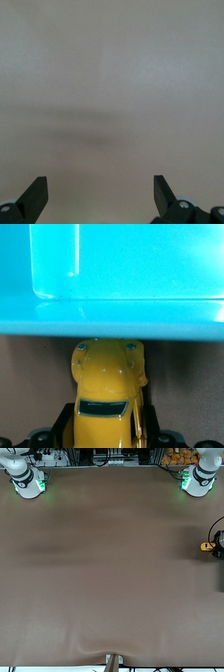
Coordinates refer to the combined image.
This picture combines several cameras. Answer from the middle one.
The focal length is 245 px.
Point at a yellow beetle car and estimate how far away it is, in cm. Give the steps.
Location: (108, 423)
Edges: (74, 411), (143, 411)
Apparent span = 143 - 74 = 69 px
Actual span ≈ 4.1 cm
Distance = focal length × actual span / apparent span = 245 × 4.1 / 69 = 14.6 cm
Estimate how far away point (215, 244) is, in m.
0.14
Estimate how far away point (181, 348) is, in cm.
15.8
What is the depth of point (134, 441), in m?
0.14
